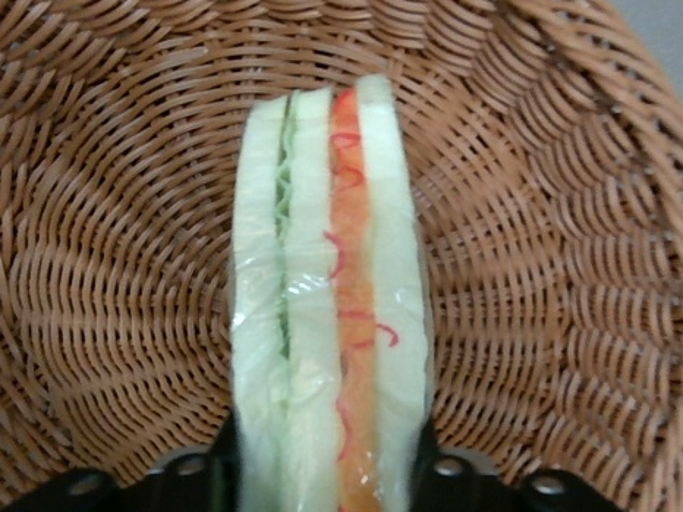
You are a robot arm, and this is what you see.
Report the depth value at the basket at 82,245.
Maybe 0.225 meters.

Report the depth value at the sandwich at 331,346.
Maybe 0.138 meters.

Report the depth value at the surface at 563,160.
Maybe 0.187 meters.

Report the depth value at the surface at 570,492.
Maybe 0.104 meters.

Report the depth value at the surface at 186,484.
Maybe 0.114 meters.

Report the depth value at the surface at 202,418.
Maybe 0.239 meters.

